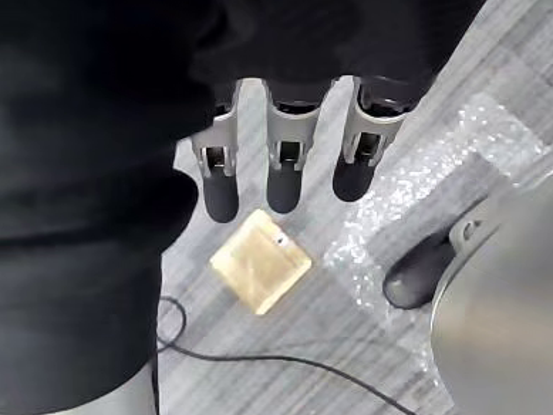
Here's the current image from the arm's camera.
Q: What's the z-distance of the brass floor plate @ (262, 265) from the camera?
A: approx. 61.0cm
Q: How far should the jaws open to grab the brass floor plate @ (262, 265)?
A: approx. 11.2cm
